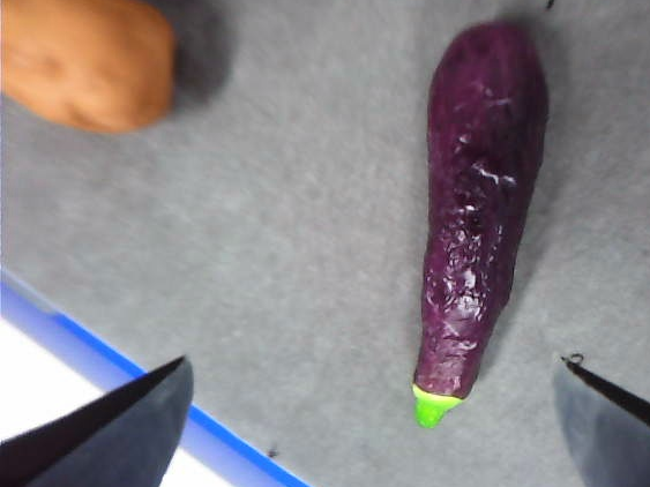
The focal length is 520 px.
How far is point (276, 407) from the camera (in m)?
0.279
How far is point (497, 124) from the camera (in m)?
0.178
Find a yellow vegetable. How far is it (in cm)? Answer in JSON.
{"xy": [88, 58], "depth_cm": 19.7}
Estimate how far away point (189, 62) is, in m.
0.241
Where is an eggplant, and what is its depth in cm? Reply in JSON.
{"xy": [488, 98], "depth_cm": 17.8}
